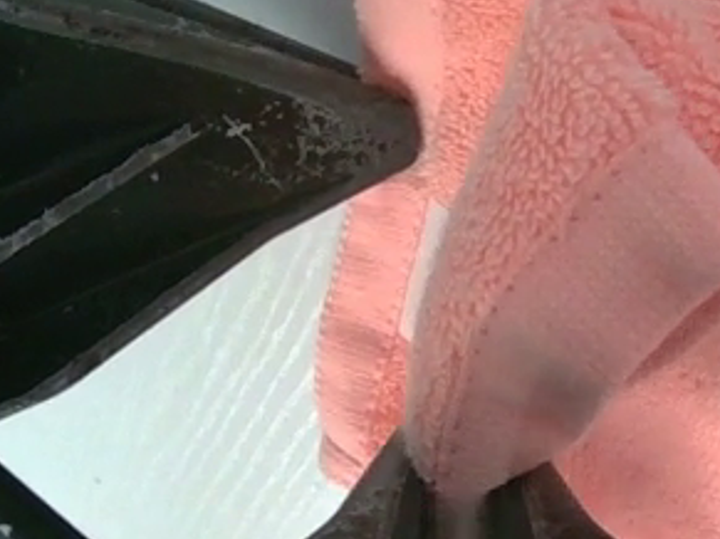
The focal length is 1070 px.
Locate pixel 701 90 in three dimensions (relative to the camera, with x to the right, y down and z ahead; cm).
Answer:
(4.1, -2.1, 12.5)

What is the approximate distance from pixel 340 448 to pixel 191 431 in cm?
8.2

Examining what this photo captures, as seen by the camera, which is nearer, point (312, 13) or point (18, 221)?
point (18, 221)

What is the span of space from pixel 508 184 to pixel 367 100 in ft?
0.16

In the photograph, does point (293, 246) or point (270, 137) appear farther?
point (293, 246)

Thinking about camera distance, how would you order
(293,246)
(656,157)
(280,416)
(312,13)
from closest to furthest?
(656,157), (312,13), (293,246), (280,416)

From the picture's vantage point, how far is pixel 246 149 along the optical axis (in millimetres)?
164

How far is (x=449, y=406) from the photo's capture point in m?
0.12

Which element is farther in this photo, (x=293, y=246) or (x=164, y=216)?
(x=293, y=246)

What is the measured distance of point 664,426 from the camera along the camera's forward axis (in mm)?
152

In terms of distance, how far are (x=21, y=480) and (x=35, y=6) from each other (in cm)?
24.4

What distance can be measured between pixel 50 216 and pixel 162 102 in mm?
23

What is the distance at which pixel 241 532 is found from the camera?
285 millimetres

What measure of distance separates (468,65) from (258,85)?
0.03m

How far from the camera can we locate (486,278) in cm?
12.1

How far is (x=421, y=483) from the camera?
0.12 metres

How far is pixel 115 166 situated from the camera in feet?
0.52

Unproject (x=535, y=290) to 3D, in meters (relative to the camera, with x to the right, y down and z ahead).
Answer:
(0.020, 0.002, 0.120)

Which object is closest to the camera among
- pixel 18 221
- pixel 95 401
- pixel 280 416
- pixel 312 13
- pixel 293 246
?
pixel 18 221

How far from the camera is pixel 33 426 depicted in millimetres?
320

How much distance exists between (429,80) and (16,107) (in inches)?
2.25

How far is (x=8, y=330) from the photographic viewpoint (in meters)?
0.16

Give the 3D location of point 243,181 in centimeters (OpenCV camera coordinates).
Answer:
(-1.7, -1.3, 16.6)
